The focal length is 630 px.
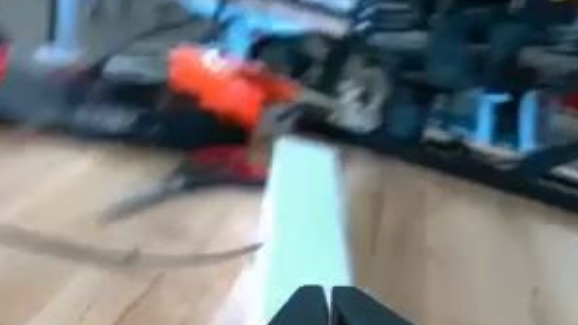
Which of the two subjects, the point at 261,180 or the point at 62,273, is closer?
the point at 62,273

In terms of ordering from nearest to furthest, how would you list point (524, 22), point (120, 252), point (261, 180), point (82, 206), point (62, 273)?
point (62, 273) → point (120, 252) → point (82, 206) → point (524, 22) → point (261, 180)

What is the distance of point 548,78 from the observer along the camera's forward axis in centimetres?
53.8

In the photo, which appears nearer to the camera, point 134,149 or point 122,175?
point 122,175

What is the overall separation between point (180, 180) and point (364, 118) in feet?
0.952

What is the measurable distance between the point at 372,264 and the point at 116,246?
0.195 metres

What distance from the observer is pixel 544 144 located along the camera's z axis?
2.335 feet

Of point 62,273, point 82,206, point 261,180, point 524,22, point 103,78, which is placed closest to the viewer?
point 62,273

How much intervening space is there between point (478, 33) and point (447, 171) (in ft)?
0.769

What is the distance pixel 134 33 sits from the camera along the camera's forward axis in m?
3.644

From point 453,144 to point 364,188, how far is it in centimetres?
17.6

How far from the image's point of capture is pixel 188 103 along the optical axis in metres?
0.662

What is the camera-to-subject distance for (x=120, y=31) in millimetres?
3687

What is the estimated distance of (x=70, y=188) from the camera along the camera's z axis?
0.495 m

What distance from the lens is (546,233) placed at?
2.075 feet

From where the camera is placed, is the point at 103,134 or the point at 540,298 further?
the point at 103,134

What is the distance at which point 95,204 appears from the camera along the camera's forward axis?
0.481 metres

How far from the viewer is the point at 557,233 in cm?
64.1

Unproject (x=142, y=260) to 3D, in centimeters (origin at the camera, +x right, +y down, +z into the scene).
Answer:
(-10.1, 6.7, 42.3)

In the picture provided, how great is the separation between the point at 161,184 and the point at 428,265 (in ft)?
0.764

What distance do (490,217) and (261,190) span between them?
9.44 inches

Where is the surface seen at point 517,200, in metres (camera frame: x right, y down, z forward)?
(0.254, 0.043, 0.700)

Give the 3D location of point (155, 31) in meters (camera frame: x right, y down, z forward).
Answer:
(-0.766, -0.742, 3.636)
